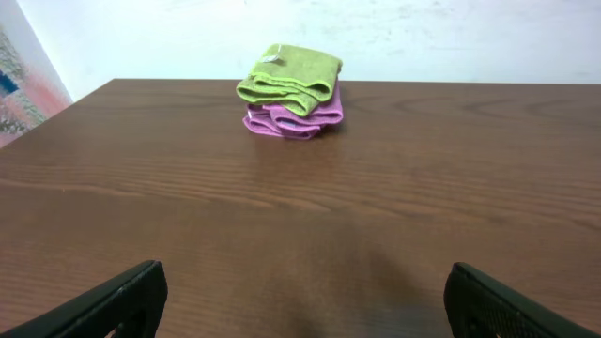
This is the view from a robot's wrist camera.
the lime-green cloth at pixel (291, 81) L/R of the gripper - left
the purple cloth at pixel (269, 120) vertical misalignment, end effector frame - down by 54 millimetres
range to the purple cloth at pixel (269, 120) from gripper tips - 350 millimetres
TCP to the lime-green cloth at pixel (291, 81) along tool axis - 328 millimetres
